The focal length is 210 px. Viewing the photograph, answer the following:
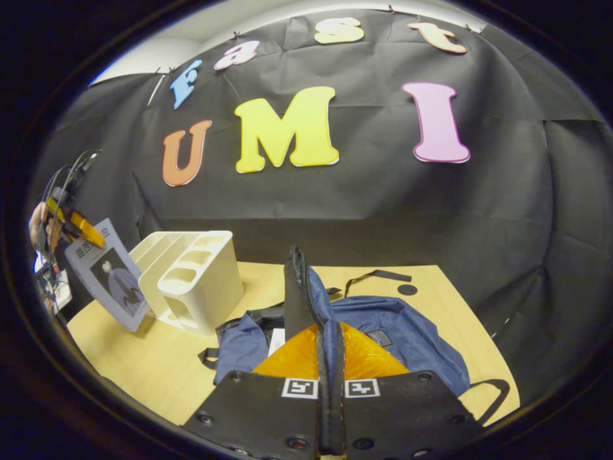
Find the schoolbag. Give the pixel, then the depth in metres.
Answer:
(394,325), 0.335 metres

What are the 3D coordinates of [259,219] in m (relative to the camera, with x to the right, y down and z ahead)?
(-0.155, -0.042, 0.683)

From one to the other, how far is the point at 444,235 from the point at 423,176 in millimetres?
212

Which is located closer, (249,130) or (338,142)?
(338,142)

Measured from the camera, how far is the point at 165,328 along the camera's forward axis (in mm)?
370

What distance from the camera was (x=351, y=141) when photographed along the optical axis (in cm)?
53.9

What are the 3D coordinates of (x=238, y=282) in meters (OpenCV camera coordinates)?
(-0.179, 0.150, 0.509)

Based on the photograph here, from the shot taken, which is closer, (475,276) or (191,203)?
(475,276)

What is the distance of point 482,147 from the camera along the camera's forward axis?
39.4 cm

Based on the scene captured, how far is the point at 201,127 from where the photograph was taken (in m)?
0.695

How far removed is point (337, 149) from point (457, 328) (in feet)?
1.966

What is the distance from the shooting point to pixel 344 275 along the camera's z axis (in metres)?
0.605

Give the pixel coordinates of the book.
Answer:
(107, 275)

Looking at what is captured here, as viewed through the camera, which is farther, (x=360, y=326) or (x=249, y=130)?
(x=249, y=130)

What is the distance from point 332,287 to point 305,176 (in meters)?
0.366

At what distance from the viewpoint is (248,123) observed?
63.4 centimetres

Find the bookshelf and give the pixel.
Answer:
(193, 278)

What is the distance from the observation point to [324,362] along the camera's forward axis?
0.083 meters

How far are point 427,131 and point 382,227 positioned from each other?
13.41 inches

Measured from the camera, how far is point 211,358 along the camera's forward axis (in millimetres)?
292
